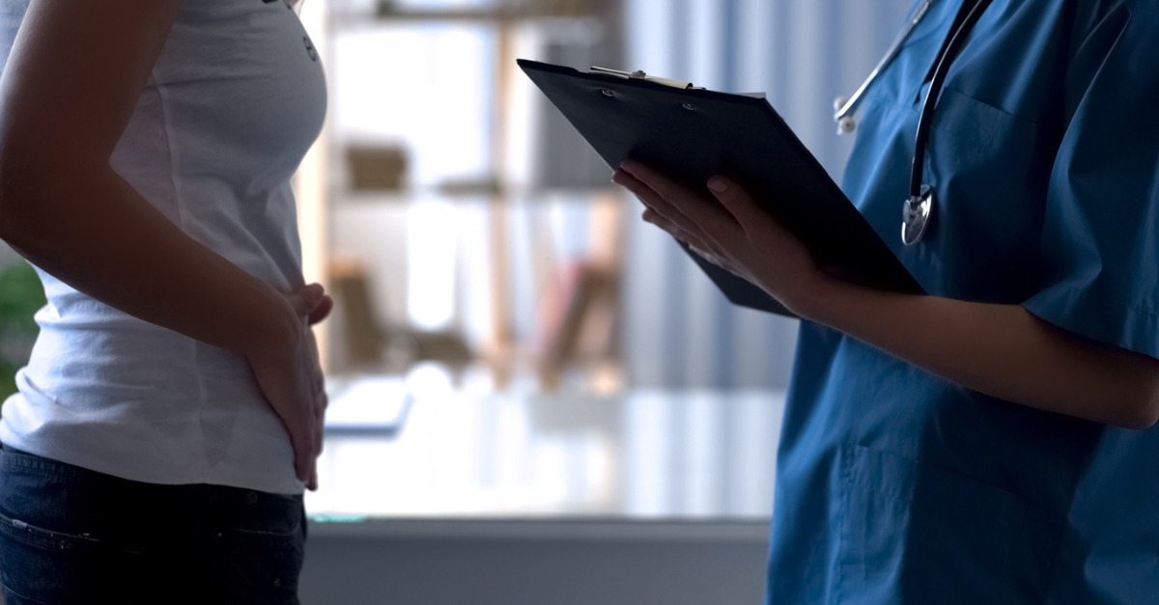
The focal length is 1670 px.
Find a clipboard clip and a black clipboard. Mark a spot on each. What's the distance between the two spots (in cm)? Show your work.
Clipboard clip: at (644, 76), depth ≈ 118.1 cm
Black clipboard: at (732, 153), depth ≈ 120.2 cm
Offset across the image ≈ 8.3 cm
Depth offset = 120.2 - 118.1 = 2.1 cm
Distance = sqrt(offset across the image^2 + depth offset^2) = sqrt(8.3^2 + 2.1^2) = 8.6 cm
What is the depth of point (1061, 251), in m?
1.199
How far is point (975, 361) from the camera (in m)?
1.208
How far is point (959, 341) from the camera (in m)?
1.211
